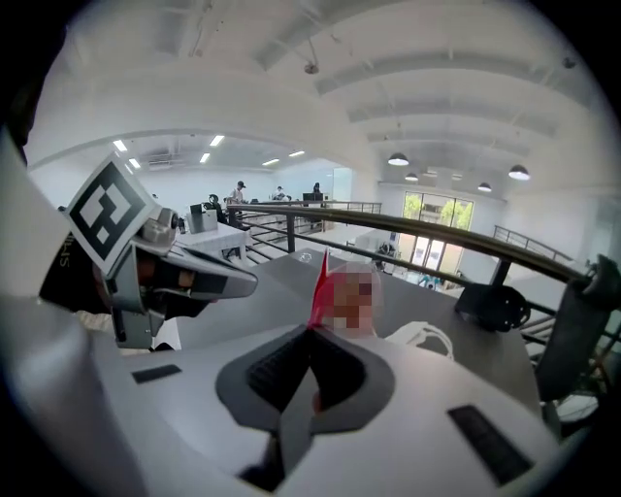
How much greater is the camera distance to pixel (193, 191) than to pixel (250, 306), in m? 4.05 m
Is pixel (294, 129) set back farther from the camera than pixel (425, 152)? Return a boolean. false
Check the photo: how much farther is pixel (231, 220) than pixel (390, 299), in m? 1.56 m
the depth at pixel (280, 237), in m? 3.14 m
Taking depth into account, what's the distance between pixel (231, 220) and pixel (294, 129), in m? 2.20 m
Give me the direct distance from pixel (193, 191) to pixel (425, 152). Use m. 8.70 m
